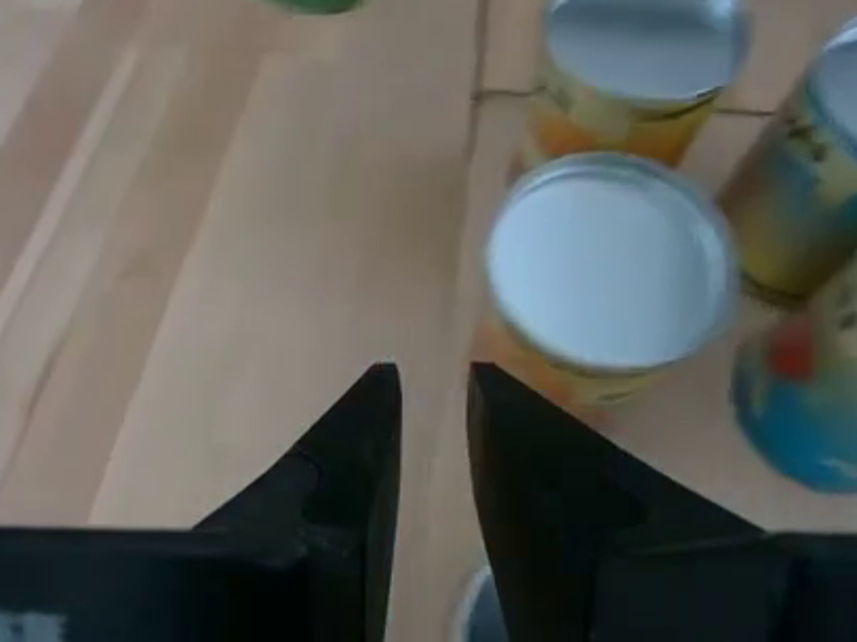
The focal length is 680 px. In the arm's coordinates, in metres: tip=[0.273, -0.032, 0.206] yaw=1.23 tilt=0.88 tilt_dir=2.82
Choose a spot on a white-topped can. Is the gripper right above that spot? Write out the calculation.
White-topped can: pixel (609, 259)
Spot straight below the gripper: (407, 564)
Gap right in the picture ~ 0.056 m
Gap up in the picture ~ 0.060 m
Picture right, in the arm's axes = (cos(yaw), sin(yaw)) = (cos(1.23), sin(1.23)) = (0.334, 0.942)
Picture up, in the arm's axes = (-sin(yaw), cos(yaw)) = (-0.942, 0.334)
Move = gap right * picture right + gap up * picture up = 0.056 * (0.334, 0.942) + 0.060 * (-0.942, 0.334) = (-0.038, 0.073) m
Goal = tip + move = (0.273, -0.032) + (-0.038, 0.073) = (0.235, 0.041) m
Length of the move = sqrt((-0.038)**2 + 0.073**2) = 0.082 m
Lined up (within 0.02 m)? 0.082 >= 0.02, so no
